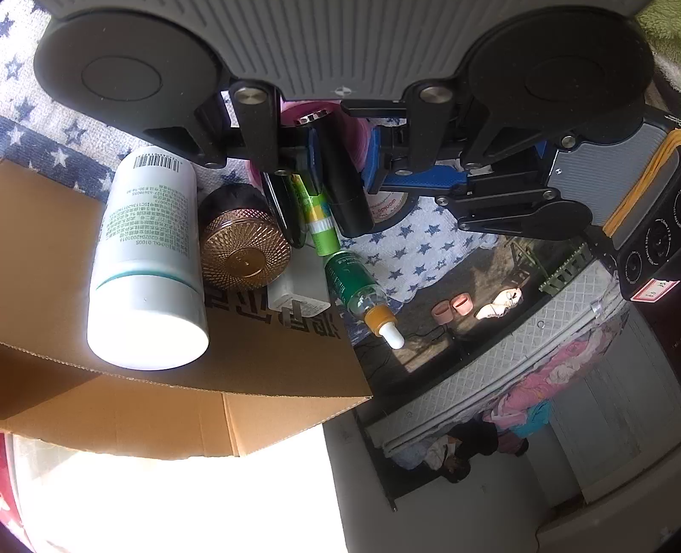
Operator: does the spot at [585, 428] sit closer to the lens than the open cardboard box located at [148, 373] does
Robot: no
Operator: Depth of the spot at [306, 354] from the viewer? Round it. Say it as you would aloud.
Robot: twenty-two centimetres
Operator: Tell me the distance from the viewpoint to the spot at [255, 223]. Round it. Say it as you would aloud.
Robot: sixteen centimetres
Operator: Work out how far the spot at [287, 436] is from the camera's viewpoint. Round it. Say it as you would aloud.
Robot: twenty-eight centimetres
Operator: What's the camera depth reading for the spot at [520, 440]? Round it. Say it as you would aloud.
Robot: two hundred twenty centimetres
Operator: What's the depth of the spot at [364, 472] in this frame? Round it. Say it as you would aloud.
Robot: one hundred ninety centimetres
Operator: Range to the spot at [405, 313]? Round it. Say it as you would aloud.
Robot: one hundred fifty-one centimetres
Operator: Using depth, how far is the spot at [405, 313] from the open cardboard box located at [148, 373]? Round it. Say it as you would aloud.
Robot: one hundred forty-six centimetres
